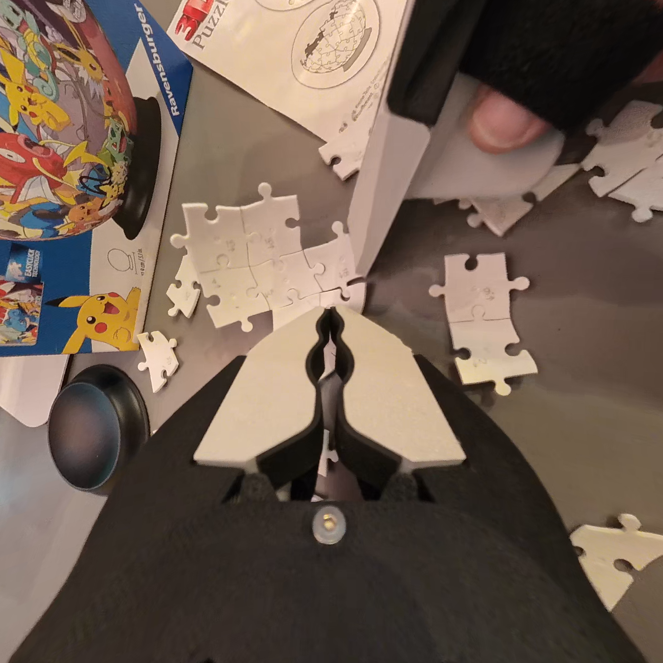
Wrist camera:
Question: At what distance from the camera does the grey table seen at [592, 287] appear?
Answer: I'd estimate 11.3 cm.

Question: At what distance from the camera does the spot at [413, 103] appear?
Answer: I'd estimate 7.3 cm.

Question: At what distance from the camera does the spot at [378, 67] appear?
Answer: I'd estimate 14.2 cm.

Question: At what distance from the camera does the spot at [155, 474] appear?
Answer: I'd estimate 6.0 cm.

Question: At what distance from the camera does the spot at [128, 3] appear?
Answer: I'd estimate 14.1 cm.

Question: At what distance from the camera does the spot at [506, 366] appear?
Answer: I'd estimate 11.7 cm.

